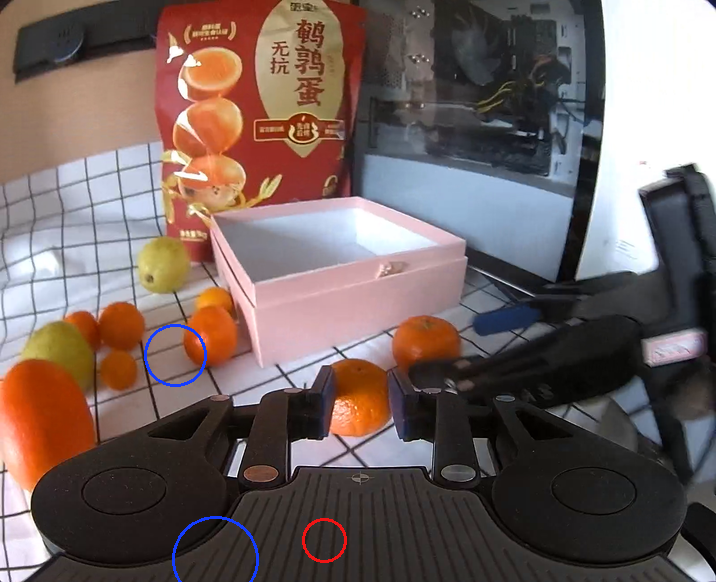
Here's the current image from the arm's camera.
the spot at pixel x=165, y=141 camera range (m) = 0.33
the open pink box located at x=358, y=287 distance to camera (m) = 0.25
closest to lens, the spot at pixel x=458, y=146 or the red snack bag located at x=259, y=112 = red snack bag located at x=259, y=112
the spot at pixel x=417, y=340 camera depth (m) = 0.21
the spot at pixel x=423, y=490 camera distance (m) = 0.06
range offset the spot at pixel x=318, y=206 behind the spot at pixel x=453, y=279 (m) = 0.11
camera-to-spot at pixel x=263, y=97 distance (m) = 0.33
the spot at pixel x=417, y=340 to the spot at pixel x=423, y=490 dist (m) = 0.16
